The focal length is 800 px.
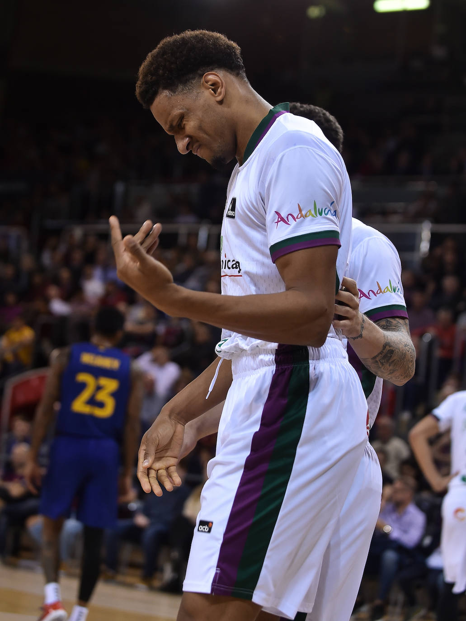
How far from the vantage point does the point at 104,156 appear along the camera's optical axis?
21.6 meters

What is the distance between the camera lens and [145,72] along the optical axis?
2.38 metres

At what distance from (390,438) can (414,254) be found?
16.1 ft

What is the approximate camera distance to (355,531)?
240cm

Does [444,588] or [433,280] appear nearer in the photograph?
[444,588]

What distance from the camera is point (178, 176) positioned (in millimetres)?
19875

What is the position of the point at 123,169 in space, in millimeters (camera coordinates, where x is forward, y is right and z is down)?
(20922, -2881, -3705)

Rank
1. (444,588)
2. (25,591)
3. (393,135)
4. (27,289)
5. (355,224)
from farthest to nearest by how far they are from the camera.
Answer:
(393,135), (27,289), (25,591), (444,588), (355,224)

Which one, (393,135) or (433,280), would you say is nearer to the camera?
(433,280)

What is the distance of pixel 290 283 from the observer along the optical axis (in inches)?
80.7

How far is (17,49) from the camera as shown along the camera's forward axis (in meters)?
23.3

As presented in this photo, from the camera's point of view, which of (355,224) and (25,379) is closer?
(355,224)

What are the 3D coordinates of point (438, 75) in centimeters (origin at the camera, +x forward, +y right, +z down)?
(2153, 555, -634)

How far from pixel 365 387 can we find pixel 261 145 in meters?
1.02

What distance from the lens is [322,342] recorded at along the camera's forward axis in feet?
6.94

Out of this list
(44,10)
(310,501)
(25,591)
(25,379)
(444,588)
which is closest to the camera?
(310,501)

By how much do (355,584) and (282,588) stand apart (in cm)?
43

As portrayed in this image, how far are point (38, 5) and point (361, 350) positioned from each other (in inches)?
922

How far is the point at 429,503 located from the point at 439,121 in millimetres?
13895

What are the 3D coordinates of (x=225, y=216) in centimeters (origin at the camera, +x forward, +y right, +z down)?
(240, -2, -28)

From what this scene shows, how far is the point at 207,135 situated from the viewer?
2.36m

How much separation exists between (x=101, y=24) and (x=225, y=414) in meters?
23.2

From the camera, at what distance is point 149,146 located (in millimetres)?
21281
